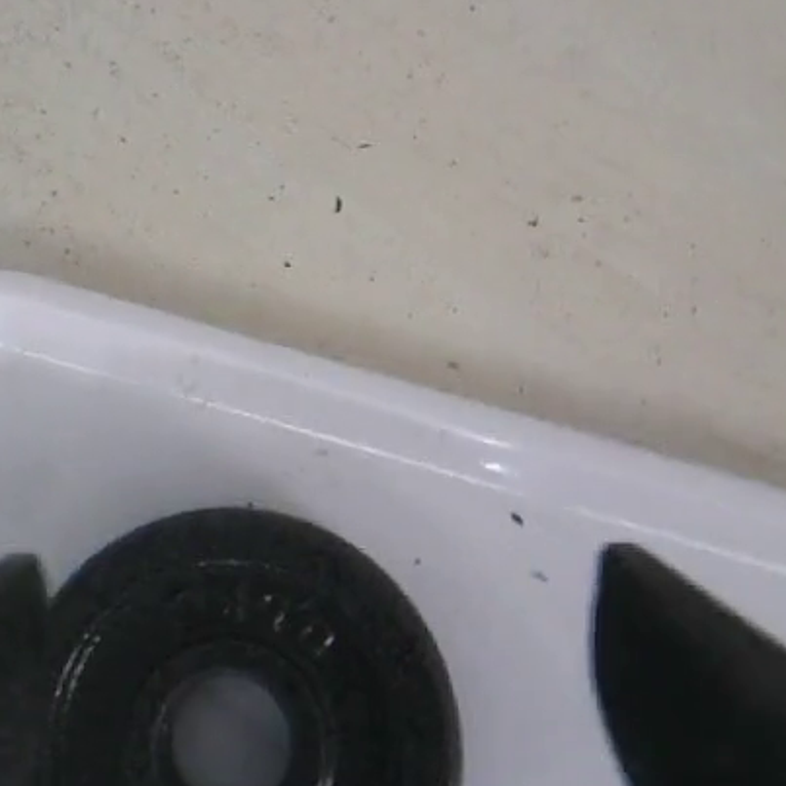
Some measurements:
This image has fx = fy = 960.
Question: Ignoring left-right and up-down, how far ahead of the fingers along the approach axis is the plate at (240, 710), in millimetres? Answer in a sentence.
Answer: Moving straight along its axis, the tool tip reaches the level of the plate at (240, 710) after 64 millimeters.

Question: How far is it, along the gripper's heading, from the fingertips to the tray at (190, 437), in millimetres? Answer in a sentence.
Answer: Measured along the approach axis, the fingertips are short of the tray at (190, 437) by 98 millimeters.

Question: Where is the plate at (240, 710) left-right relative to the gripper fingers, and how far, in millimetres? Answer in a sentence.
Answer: Laterally, the plate at (240, 710) lies away from the gripper tips by 18 millimeters left.

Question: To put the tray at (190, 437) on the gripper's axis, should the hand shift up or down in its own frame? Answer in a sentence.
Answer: For pointing at the tray at (190, 437), the required vertical shift in the gripper's frame is down.

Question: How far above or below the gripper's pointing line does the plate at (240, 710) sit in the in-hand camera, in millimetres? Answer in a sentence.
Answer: The end-effector-frame vertical offset from the gripper line to the plate at (240, 710) comes out to 67 millimeters down.

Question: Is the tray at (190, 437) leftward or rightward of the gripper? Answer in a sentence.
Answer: In the photo, the tray at (190, 437) is found to the left of the gripper.

